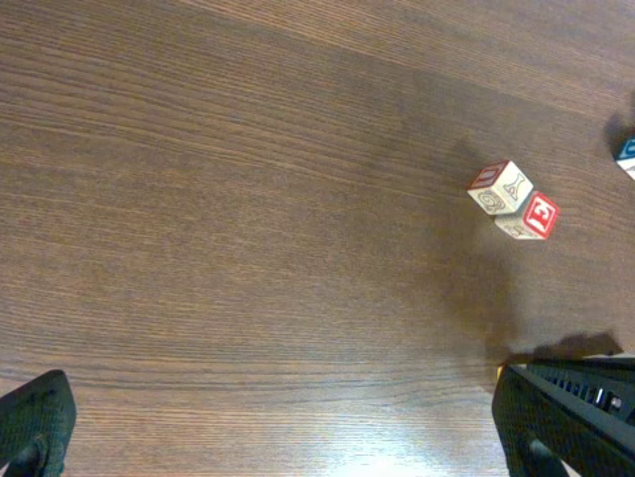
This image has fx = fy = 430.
From the lens, the spot at <31, 374> is about 25.5 centimeters away.
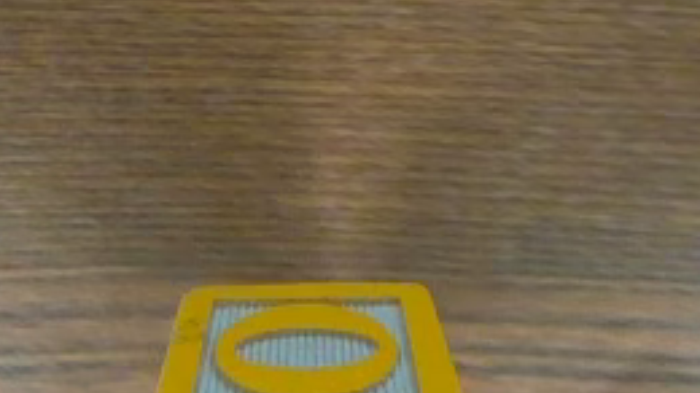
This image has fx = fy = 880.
From the lens, the spot at <222, 109> is about 13.6 centimeters away.
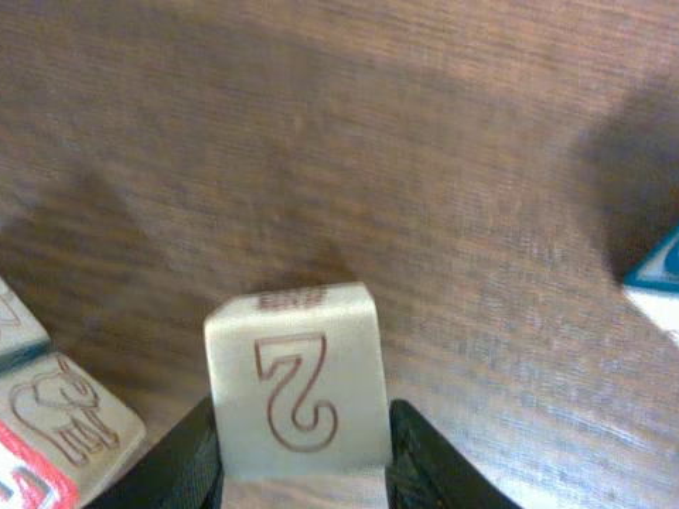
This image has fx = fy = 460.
From the lens, the spot at <379, 55> is about 10.8 centimeters away.
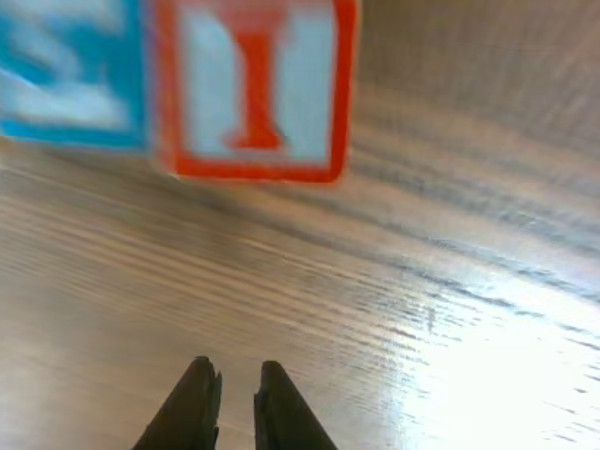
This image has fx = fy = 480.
From the lens, the spot at <37, 338> is about 13.0 centimeters away.
